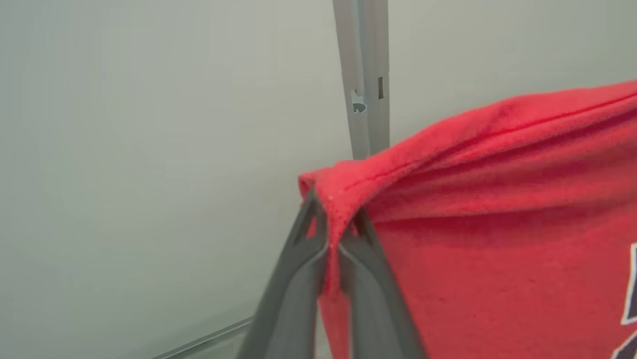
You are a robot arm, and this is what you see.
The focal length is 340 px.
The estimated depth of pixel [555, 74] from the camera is 54.0 centimeters.
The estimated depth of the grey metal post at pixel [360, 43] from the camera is 40.0 centimeters.
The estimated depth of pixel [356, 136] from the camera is 48.4 centimeters.
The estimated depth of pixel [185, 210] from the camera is 46.9 centimeters.
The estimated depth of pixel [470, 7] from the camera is 42.5 centimeters.
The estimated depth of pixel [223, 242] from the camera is 52.6 centimeters.
